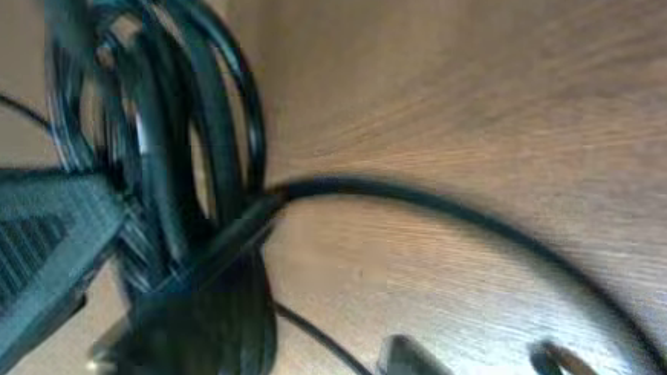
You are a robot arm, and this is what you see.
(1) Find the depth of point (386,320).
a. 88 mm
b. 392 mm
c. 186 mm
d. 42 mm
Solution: b
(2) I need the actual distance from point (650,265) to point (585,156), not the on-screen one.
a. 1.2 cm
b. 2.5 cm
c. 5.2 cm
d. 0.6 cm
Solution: c
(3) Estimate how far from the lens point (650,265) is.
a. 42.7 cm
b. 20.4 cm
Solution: b
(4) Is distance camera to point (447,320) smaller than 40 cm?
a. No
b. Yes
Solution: b
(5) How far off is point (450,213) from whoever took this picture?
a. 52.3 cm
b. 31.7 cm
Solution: b
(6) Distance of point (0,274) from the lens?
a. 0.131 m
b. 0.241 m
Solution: a
